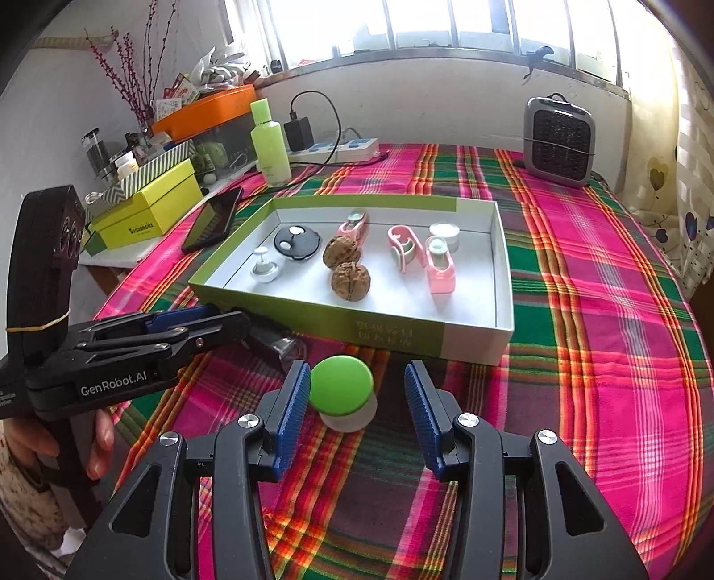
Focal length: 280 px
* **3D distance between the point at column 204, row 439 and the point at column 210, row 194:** 57.7 centimeters
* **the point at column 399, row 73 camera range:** 45.1 centimeters
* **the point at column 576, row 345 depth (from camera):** 14.2 centimeters
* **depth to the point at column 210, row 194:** 50.6 centimeters
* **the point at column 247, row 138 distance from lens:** 58.8 centimeters
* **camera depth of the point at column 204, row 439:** 7.1 centimeters
